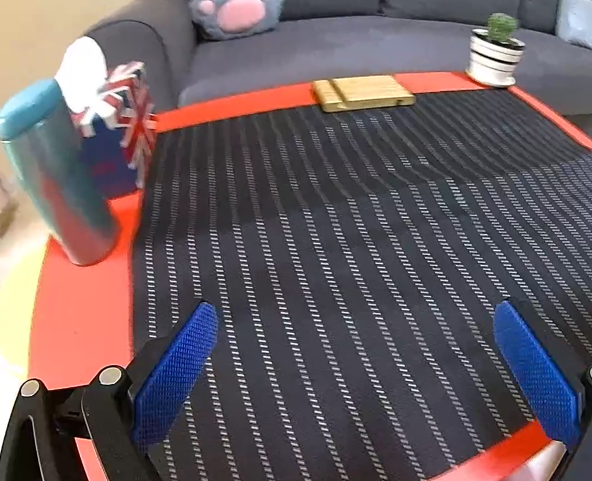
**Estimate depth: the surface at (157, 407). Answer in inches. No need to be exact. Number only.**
3

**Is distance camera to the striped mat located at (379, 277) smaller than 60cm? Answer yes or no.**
Yes

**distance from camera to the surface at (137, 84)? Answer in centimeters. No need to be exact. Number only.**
34

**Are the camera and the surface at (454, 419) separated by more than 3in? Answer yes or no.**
Yes

